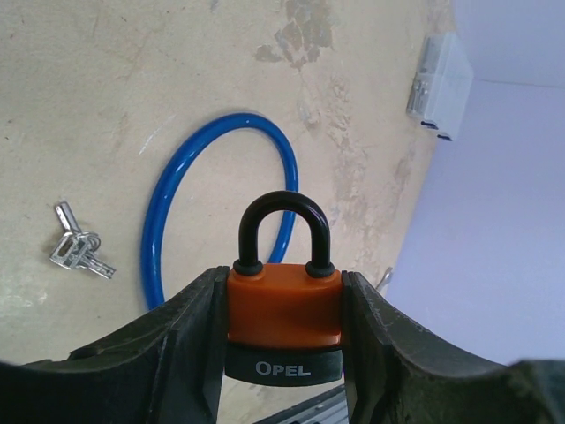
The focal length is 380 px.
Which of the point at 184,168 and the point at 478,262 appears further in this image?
the point at 478,262

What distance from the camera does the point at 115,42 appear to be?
218 mm

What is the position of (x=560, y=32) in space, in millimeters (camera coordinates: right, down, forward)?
(462, -299, 600)

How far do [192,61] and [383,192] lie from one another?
423 mm

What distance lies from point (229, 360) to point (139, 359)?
81mm

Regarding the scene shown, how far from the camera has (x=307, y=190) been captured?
1.396 feet

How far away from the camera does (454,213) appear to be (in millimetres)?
784

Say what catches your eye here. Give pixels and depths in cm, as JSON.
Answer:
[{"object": "orange padlock", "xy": [284, 305], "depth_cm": 13.2}]

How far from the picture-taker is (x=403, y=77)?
1.817 ft

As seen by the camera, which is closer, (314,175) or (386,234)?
(314,175)

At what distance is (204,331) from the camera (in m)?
0.10

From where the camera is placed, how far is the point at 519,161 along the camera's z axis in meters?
0.74

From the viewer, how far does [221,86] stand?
0.941 feet

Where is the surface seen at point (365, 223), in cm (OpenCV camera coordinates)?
(13.0, 1.7, 58.6)

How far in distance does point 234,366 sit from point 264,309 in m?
0.03

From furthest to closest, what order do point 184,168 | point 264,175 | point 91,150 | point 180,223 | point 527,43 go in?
point 527,43 > point 264,175 > point 180,223 > point 184,168 > point 91,150

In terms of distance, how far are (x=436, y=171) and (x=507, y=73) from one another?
243 millimetres

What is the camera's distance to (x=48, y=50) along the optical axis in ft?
0.64
